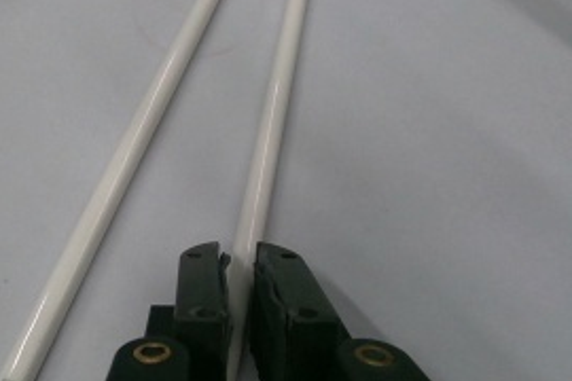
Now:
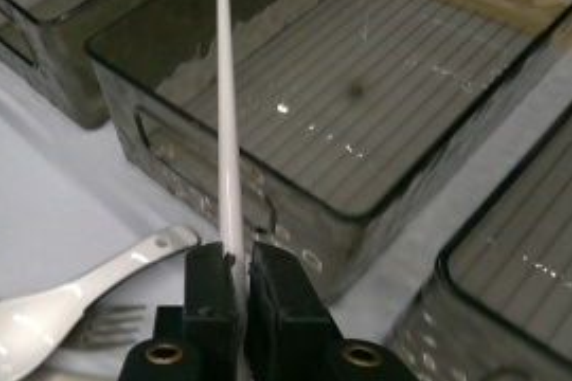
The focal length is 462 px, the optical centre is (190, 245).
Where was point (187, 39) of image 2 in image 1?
out of view
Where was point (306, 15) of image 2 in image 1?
out of view
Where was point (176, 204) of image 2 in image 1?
out of view
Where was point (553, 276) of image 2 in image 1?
out of view
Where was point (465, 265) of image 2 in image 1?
out of view
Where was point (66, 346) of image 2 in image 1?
out of view
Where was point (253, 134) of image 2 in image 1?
out of view
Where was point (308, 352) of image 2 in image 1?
on the gripper
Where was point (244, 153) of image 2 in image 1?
out of view
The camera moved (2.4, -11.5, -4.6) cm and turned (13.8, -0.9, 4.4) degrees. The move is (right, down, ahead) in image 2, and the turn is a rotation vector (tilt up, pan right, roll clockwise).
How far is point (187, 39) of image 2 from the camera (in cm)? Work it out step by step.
In image 1: out of view, so can't triangulate
Depth by eye ≈ 26.0 cm
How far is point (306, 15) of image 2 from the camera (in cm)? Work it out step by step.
In image 1: out of view, so can't triangulate
Depth by eye ≈ 32.2 cm
